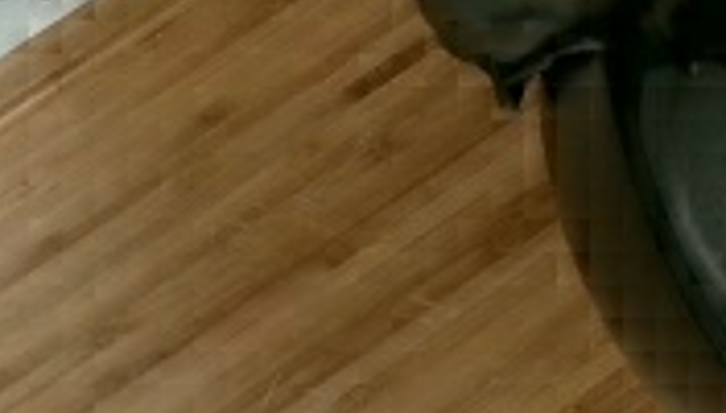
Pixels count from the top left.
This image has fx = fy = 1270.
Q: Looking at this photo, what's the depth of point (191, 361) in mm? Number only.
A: 417
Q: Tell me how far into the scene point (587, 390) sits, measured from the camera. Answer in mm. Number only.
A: 415
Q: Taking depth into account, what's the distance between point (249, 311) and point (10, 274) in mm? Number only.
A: 82
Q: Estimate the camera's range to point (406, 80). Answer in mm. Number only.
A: 448
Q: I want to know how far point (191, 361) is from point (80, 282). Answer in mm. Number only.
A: 47
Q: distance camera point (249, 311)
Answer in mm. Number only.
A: 422
